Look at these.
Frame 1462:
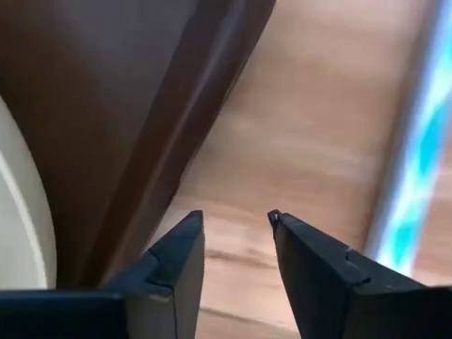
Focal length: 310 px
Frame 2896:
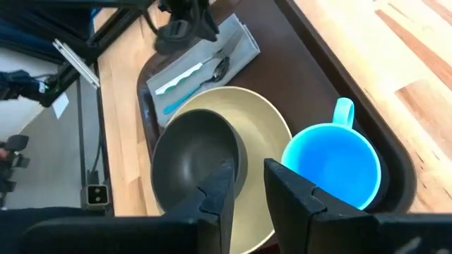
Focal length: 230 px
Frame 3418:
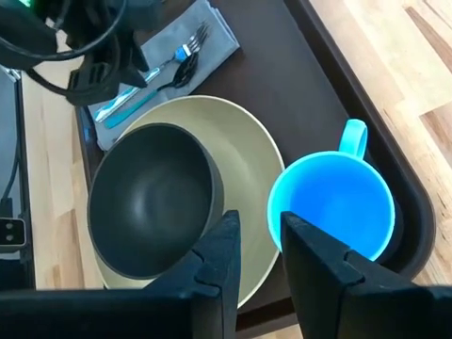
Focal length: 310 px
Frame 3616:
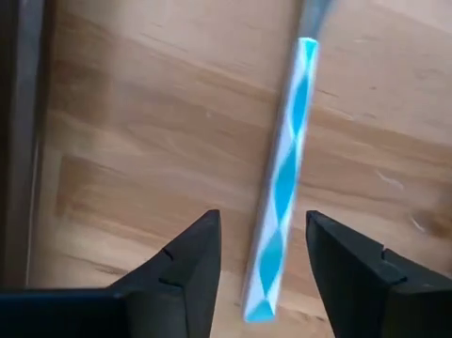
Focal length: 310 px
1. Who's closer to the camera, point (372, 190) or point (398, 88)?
point (398, 88)
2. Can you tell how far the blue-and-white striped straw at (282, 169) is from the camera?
128 mm
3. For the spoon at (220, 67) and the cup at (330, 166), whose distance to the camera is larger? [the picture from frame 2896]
the spoon
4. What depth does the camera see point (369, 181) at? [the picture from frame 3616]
134 mm
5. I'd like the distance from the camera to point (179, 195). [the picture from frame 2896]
344 mm
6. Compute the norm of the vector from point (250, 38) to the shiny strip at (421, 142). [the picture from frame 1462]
67 mm
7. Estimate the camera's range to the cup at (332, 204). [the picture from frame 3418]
263 mm
